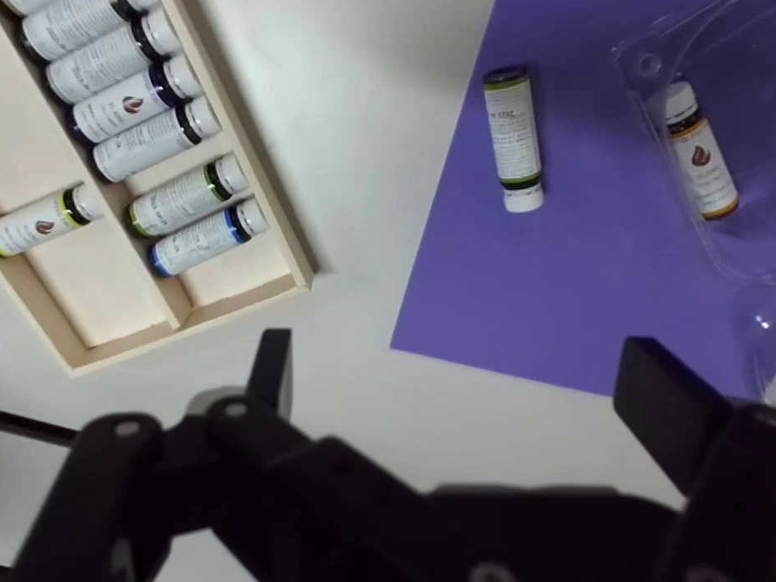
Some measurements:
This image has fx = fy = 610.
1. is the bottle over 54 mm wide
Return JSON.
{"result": false}
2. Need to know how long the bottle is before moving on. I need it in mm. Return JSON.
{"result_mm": 81}
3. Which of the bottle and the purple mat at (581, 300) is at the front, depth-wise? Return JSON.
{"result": "bottle"}
